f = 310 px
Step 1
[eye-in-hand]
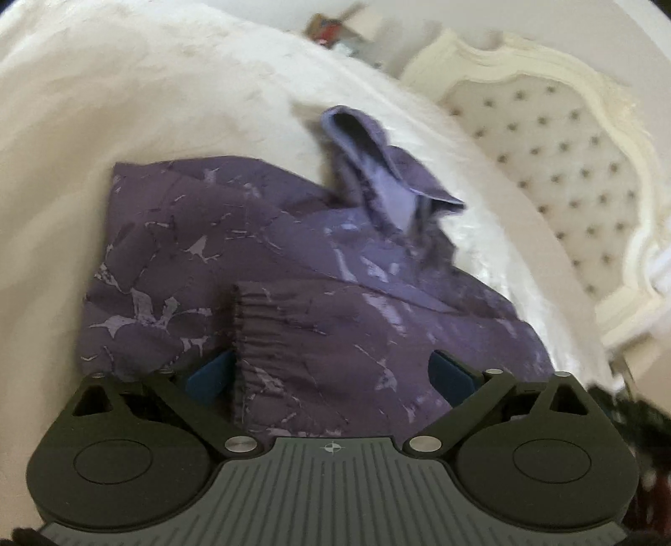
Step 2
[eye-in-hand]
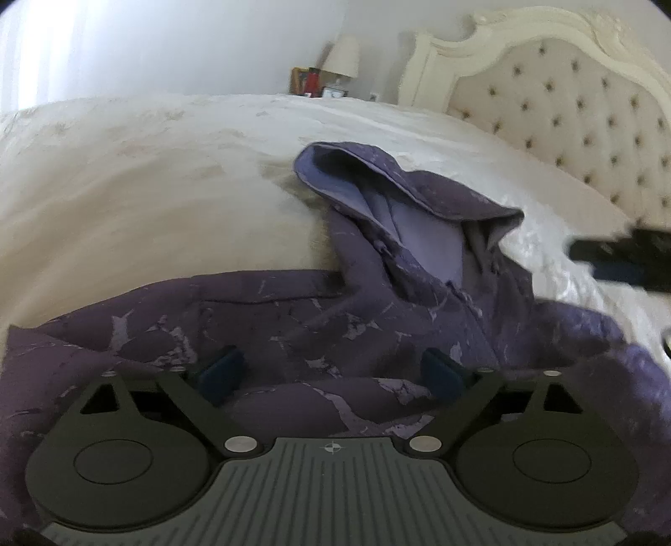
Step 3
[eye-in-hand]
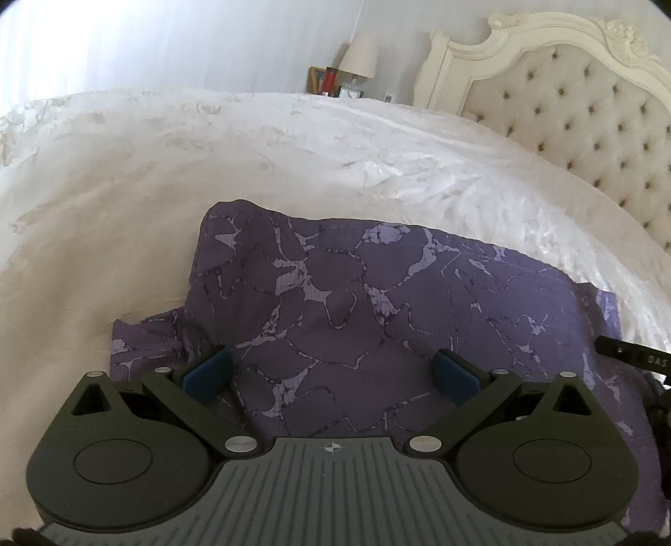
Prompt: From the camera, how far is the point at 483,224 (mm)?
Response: 386

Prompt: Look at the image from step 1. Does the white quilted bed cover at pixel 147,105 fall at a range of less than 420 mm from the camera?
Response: Yes.

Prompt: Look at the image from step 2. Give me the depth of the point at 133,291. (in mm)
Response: 128

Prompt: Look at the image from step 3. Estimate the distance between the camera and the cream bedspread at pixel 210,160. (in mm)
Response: 308

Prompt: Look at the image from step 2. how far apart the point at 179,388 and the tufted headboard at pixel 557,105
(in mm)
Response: 1453

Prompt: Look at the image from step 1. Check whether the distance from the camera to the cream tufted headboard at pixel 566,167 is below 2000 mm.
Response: Yes.

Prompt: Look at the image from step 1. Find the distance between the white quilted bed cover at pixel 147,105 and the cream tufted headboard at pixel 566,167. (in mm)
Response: 1504

